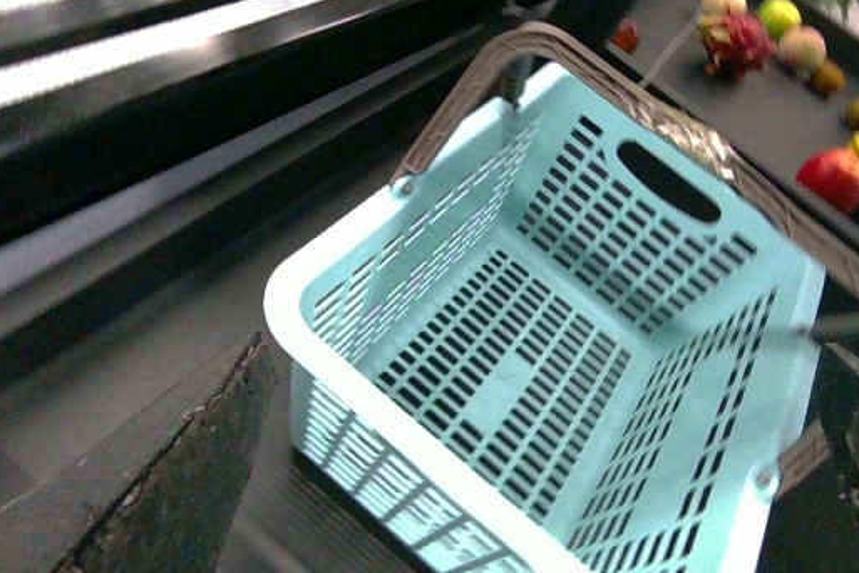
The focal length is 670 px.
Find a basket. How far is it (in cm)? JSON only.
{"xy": [548, 340], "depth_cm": 63.1}
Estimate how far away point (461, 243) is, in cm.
60.4
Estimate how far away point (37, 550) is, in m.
0.060
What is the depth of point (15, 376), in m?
0.405
